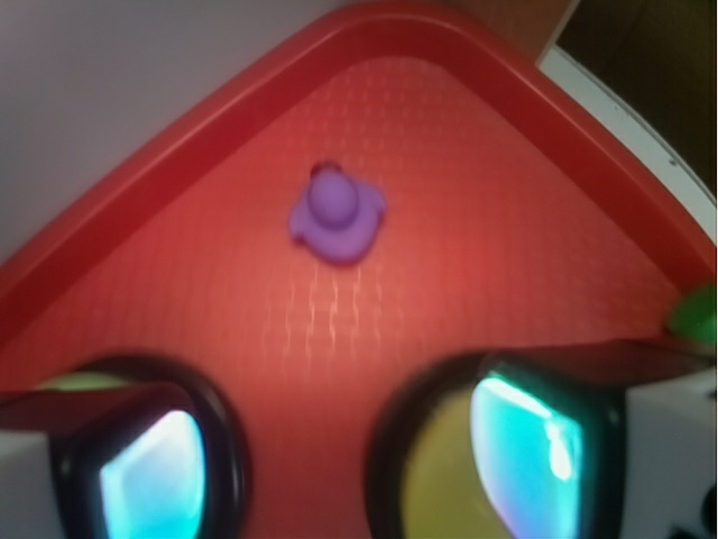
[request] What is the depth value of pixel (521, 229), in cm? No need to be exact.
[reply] About 15 cm from the camera.
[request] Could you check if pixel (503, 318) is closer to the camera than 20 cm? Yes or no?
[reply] Yes
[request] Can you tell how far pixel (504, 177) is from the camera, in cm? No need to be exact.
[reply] About 15 cm from the camera.
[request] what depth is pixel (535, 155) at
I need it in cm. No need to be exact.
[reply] That's 15 cm.
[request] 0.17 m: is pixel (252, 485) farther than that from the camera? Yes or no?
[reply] No
